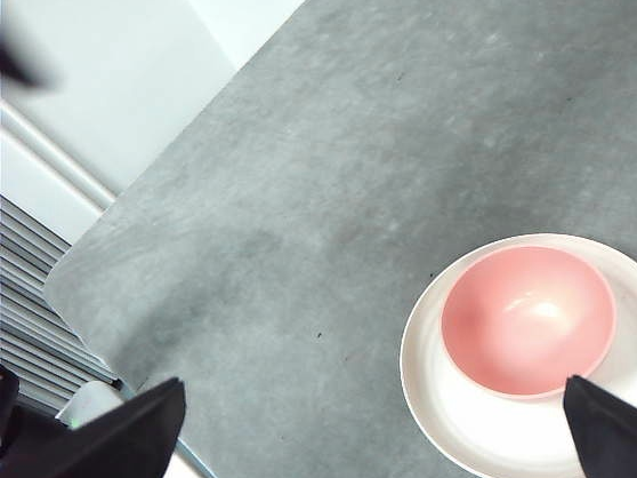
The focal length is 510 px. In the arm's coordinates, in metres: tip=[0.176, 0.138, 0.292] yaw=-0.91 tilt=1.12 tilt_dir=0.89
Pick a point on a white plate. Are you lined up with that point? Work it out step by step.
White plate: pixel (516, 443)
Spot straight below the gripper: below the image
Offset right in the image ≈ -0.012 m
Offset up in the image ≈ 0.087 m
Image right, in the arm's axes = (cos(yaw), sin(yaw)) = (cos(-0.91), sin(-0.91)) = (0.614, -0.790)
Image up, in the arm's axes = (-sin(yaw), cos(yaw)) = (0.790, 0.614)
Move = offset right × image right + offset up × image up = -0.012 × (0.614, -0.790) + 0.087 × (0.790, 0.614) = (0.061, 0.063) m
Goal = tip + move = (0.176, 0.138) + (0.061, 0.063) = (0.237, 0.201) m
Distance to move = √(0.061² + 0.063²) = 0.088 m
Lined up (within 0.02 m)? 0.088 ≥ 0.02, so no
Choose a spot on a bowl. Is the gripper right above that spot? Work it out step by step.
Bowl: pixel (529, 316)
Spot straight below the gripper: below the image
Offset right in the image ≈ 0.016 m
Offset up in the image ≈ 0.189 m
Image right, in the arm's axes = (cos(yaw), sin(yaw)) = (cos(-0.91), sin(-0.91)) = (0.614, -0.790)
Image up, in the arm's axes = (-sin(yaw), cos(yaw)) = (0.790, 0.614)
Move = offset right × image right + offset up × image up = 0.016 × (0.614, -0.790) + 0.189 × (0.790, 0.614) = (0.159, 0.103) m
Goal = tip + move = (0.176, 0.138) + (0.159, 0.103) = (0.335, 0.241) m
Distance to move = √(0.159² + 0.103²) = 0.189 m
Lined up (within 0.02 m)? 0.189 ≥ 0.02, so no
